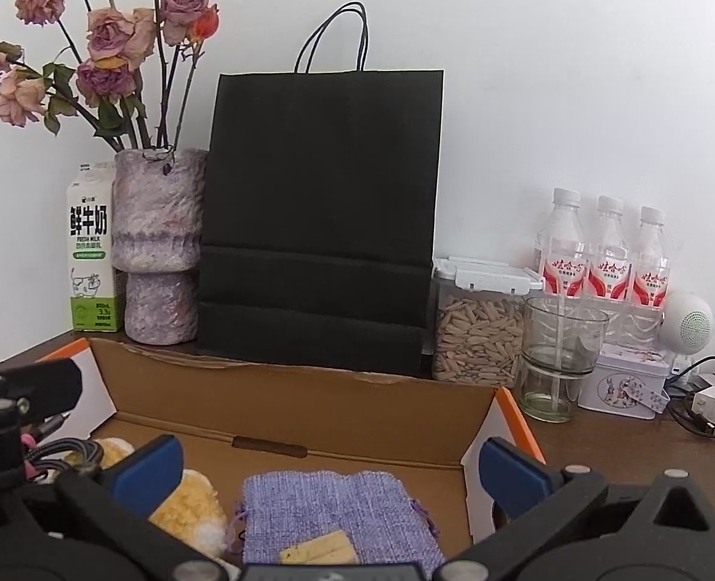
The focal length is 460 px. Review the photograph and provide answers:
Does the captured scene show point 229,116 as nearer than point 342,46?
Yes

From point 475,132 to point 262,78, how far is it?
0.258 m

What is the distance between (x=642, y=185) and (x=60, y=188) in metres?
0.861

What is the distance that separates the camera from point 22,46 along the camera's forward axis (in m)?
0.585

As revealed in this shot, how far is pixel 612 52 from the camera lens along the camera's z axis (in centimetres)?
46.8

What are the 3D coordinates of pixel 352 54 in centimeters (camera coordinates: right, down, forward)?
(-0.2, -29.8, 52.0)

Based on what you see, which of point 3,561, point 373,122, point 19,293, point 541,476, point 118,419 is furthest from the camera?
point 19,293

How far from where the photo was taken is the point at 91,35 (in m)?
0.354

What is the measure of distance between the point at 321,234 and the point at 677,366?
477mm

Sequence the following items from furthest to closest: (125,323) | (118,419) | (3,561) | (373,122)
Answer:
(125,323) > (373,122) > (118,419) > (3,561)

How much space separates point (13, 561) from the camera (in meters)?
0.043

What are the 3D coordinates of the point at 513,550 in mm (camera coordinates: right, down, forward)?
(24, 39, 58)

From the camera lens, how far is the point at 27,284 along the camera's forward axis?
0.669m

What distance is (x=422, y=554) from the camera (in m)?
0.182

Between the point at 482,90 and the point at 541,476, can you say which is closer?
the point at 541,476

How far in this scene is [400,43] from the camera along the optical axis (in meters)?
0.513

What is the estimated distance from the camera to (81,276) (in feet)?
1.745

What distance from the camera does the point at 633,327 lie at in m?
0.484

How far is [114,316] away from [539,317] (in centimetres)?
51.9

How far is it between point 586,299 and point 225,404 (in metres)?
0.412

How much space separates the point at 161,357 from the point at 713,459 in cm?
51.3

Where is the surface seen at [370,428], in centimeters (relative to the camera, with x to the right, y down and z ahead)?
(1.0, 9.8, 31.4)

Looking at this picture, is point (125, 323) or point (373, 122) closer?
point (373, 122)
